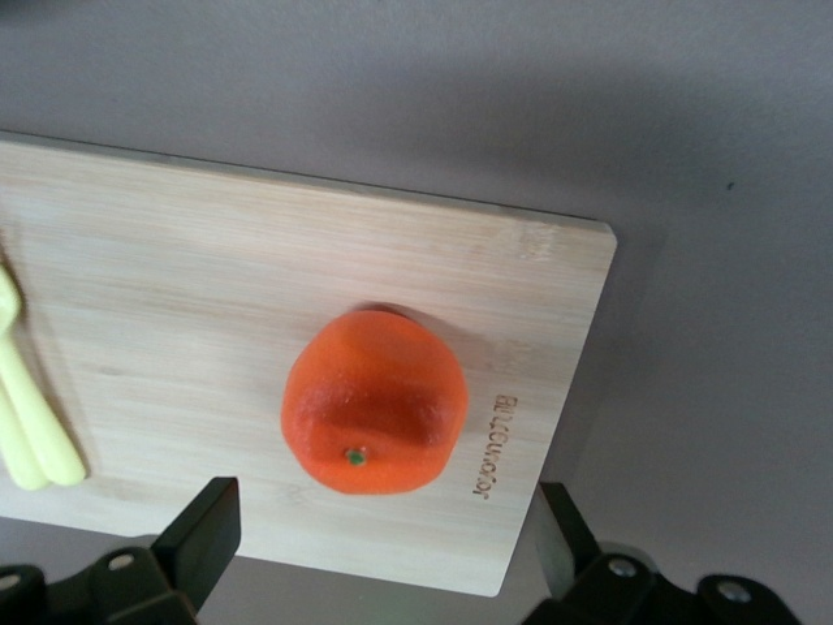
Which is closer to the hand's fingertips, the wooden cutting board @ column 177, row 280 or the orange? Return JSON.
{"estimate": "orange"}
